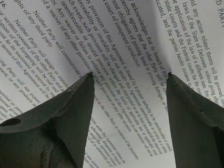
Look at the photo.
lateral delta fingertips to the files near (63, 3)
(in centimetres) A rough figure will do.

Something like 3 cm to the left.

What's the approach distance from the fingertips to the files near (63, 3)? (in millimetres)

The files near (63, 3) is 13 mm ahead.

